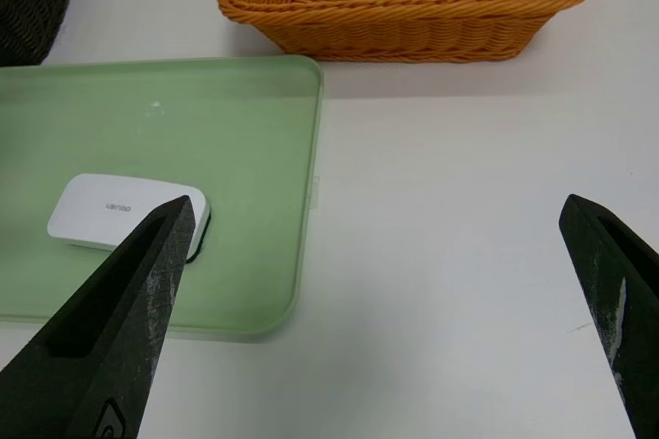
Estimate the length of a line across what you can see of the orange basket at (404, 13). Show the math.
Actual size ≈ 25.6 cm
Opposite edges: (222, 12), (557, 12)
Size in the image = 557 − 222 = 335 px
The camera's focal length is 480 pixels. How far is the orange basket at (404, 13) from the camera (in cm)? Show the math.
Depth = focal length × actual size / size in the image = 480 × 25.6 / 335 = 36.7 cm
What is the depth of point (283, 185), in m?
0.403
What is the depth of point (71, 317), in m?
0.080
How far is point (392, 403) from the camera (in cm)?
32.0
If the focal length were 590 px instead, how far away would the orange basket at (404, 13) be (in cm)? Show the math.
Depth = focal length × actual size / size in the image = 590 × 25.6 / 335 = 45.1 cm
